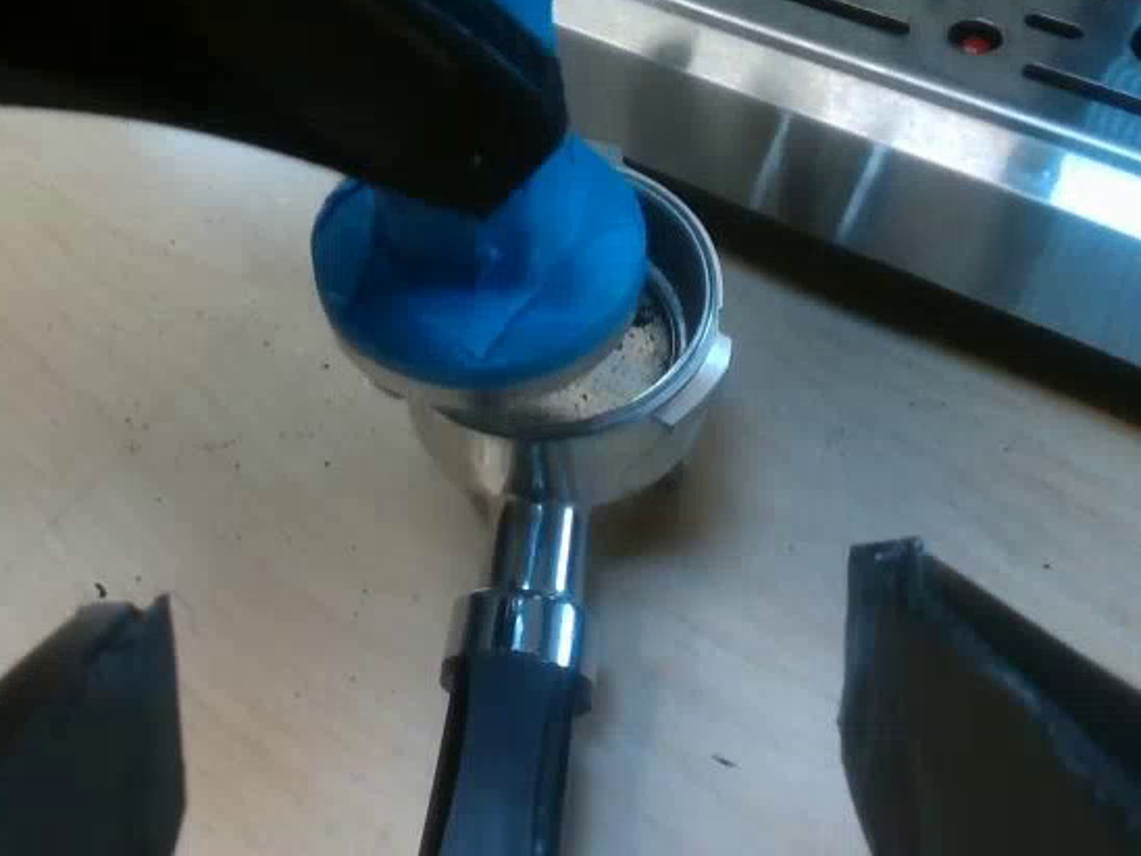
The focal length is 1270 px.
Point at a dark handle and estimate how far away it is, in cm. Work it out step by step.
Pixel: (500, 782)
Edge pixels: (442, 750), (568, 769)
Apparent size = sqrt((568 - 442)^2 + (769 - 750)^2) = 127 px
Real size: about 2.0 cm
Depth = focal length * real size / apparent size = 1270 * 2.0 / 127 = 20.0 cm
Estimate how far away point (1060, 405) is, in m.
0.28
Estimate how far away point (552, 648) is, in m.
0.21
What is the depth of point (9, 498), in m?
0.28
